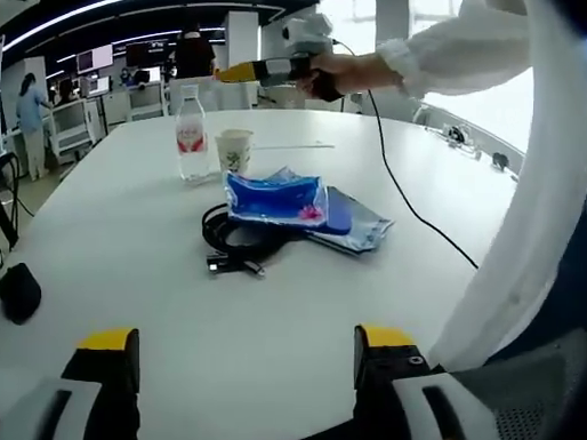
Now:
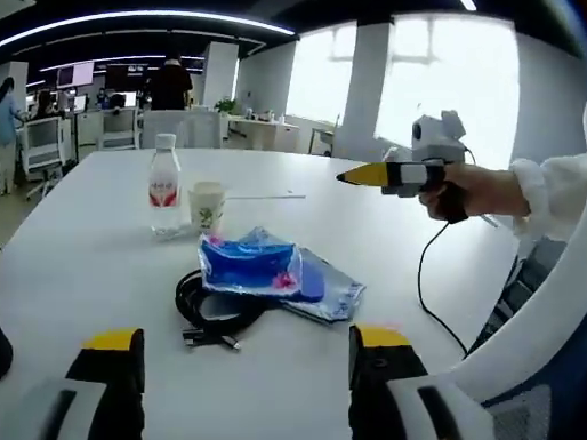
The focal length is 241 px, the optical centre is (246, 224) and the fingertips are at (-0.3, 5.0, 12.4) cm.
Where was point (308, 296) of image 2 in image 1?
[335, 228]
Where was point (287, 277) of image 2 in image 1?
[313, 210]
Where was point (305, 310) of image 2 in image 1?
[331, 240]
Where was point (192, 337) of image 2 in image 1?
[216, 263]
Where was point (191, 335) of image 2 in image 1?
[215, 261]
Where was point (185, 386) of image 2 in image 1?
[206, 312]
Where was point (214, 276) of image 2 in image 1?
[240, 207]
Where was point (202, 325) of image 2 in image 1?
[227, 250]
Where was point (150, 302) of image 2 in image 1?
[177, 237]
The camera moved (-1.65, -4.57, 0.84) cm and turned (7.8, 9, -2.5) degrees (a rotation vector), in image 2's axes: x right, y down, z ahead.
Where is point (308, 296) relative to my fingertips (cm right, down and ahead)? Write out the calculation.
In image 1: (335, 228)
Lens distortion: too large to triangulate
Estimated depth ≈ 30.7 cm
Right of the camera ≈ 8.3 cm
Down from the camera ≈ 9.7 cm
Offset = (right, down, depth) − fingertips = (8.3, 9.7, 30.7) − (-0.3, 5.0, 12.4) = (8.6, 4.7, 18.3) cm
Between the fingers? no
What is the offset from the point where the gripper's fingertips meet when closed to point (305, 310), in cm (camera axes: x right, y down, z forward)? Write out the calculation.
In image 1: (331, 240)
Lens distortion: too large to triangulate
Estimated depth ≈ 28.4 cm
Right of the camera ≈ 7.4 cm
Down from the camera ≈ 10.8 cm
Offset = (right, down, depth) − fingertips = (7.4, 10.8, 28.4) − (-0.3, 5.0, 12.4) = (7.7, 5.8, 16.0) cm
Between the fingers? no
